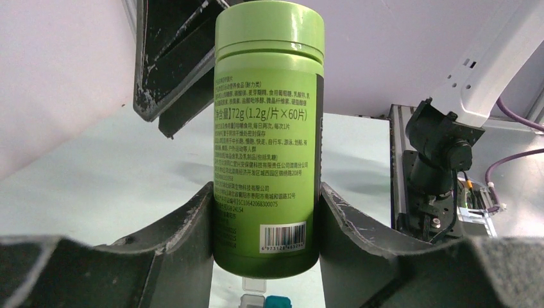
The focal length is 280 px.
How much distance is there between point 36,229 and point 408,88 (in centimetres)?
80.2

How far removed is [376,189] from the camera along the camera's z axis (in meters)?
0.479

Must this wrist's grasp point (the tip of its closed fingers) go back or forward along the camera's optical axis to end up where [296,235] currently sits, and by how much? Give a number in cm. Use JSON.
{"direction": "back", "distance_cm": 3.6}

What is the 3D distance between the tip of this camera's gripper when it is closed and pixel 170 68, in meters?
0.091

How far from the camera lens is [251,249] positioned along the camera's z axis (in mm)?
111

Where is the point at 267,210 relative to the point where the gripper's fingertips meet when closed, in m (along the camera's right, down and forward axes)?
(-0.001, 0.003, -0.040)

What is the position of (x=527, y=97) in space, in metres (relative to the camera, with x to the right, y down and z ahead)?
(0.578, -0.129, 0.624)

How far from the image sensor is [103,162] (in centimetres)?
56.0

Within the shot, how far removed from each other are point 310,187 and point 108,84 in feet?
2.620

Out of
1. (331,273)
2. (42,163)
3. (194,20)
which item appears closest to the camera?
(331,273)

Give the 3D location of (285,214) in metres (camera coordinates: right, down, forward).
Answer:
(0.005, 0.024, 0.110)

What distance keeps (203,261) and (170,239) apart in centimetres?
2.4

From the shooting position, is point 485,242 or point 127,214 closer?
point 485,242

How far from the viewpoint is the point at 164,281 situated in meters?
0.063

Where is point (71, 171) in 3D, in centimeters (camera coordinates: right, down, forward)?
(-39.9, 3.3, 53.9)

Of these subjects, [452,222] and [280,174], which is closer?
[280,174]

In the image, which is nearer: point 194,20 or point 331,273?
point 331,273

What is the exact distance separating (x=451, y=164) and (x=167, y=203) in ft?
1.439

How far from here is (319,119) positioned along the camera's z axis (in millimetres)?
119

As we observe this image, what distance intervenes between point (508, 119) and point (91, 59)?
3.326 feet

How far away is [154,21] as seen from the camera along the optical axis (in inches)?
6.22

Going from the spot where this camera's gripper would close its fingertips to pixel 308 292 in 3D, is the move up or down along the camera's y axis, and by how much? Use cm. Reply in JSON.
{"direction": "down", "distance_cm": 15.0}

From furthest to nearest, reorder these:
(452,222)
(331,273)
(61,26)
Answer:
(61,26)
(452,222)
(331,273)

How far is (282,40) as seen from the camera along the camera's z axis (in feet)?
0.343

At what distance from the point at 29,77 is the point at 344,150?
2.168ft

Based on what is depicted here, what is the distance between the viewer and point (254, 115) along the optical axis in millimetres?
106

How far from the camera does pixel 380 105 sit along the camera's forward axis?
28.69 inches
